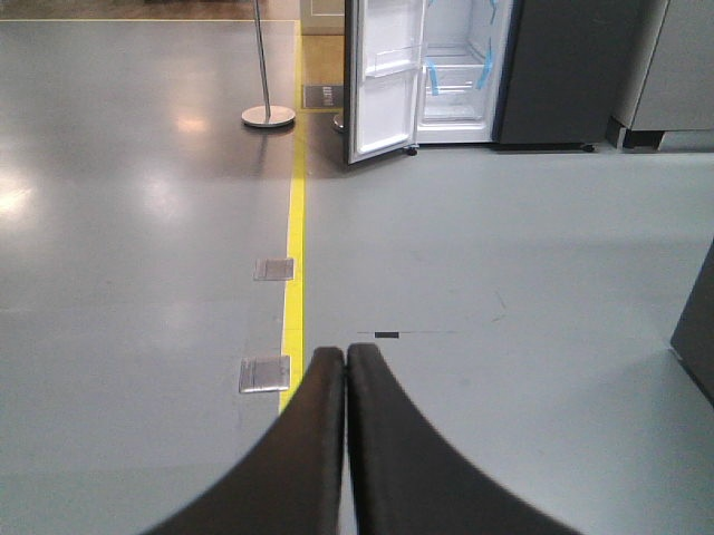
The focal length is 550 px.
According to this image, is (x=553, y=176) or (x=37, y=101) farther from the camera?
(x=37, y=101)

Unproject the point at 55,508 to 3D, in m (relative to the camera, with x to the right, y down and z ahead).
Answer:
(-0.541, 0.498, 1.044)

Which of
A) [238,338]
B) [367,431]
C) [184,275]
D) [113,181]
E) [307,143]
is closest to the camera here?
[367,431]

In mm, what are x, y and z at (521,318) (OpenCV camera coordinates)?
(484, 202, 1506)

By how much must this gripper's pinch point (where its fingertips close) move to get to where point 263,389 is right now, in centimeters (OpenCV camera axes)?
(-18.6, 31.0, 117.2)

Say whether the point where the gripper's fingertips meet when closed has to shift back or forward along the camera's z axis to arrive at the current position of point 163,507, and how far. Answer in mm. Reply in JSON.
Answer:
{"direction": "forward", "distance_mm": 925}

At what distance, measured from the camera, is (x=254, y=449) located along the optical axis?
79 mm

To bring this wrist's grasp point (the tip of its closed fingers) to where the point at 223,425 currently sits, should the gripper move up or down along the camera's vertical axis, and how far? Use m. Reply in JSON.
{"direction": "down", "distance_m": 0.365}

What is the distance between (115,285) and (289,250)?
53.2 centimetres

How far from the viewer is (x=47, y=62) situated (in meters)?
3.79

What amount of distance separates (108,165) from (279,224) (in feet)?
3.04

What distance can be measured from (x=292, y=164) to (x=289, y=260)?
73.4 cm

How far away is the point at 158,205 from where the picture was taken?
2.06 meters

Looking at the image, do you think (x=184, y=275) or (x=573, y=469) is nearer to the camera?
(x=573, y=469)

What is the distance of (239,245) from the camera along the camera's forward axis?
1.82 metres

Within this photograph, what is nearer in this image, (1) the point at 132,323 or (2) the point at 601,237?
(1) the point at 132,323

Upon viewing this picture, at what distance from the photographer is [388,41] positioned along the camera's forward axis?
2.08 metres

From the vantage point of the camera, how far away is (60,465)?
3.687 feet

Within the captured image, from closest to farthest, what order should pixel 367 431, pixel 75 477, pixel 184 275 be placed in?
pixel 367 431
pixel 75 477
pixel 184 275

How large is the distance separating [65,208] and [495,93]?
71.18 inches

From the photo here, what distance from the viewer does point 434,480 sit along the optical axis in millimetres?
69

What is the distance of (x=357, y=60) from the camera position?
2.03 m

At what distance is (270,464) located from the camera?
0.243 feet

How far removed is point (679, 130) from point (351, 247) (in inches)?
67.37

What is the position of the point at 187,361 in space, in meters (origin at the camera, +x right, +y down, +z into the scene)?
(-0.384, 0.291, 1.369)

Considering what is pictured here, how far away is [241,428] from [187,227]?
2.999 feet

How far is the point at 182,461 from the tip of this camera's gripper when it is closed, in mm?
1136
